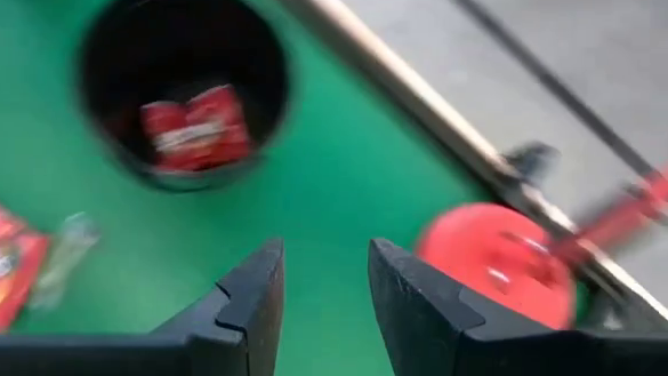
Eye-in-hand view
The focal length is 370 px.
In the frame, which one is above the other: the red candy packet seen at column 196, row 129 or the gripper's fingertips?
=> The red candy packet seen at column 196, row 129.
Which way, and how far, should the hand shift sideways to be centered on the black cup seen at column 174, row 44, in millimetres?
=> Left: 116 millimetres.
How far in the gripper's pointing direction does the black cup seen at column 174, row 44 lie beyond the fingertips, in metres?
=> About 0.235 metres.
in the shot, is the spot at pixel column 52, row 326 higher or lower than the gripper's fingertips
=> Lower.
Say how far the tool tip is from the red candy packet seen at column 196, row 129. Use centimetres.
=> About 26.2 centimetres.
